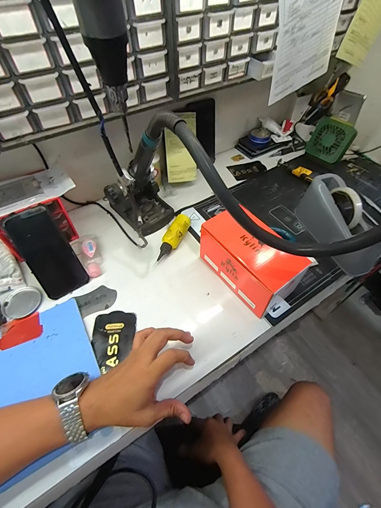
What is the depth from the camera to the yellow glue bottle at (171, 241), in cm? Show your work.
Edge pixels: (185, 214), (156, 263)
True size across the view ≈ 12.0 cm
Size in pixels = √((185 − 156)² + (263 − 214)²) = 57 px
Focal length ≈ 260 px
Distance = focal length × true size / size in pixels = 260 × 12.0 / 57 = 54.7 cm
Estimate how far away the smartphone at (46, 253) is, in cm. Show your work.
Edge pixels: (21, 211), (74, 290)
True size across the view ≈ 17.3 cm
Size in pixels = √((74 − 21)² + (290 − 211)²) = 95 px
Distance = focal length × true size / size in pixels = 260 × 17.3 / 95 = 47.3 cm
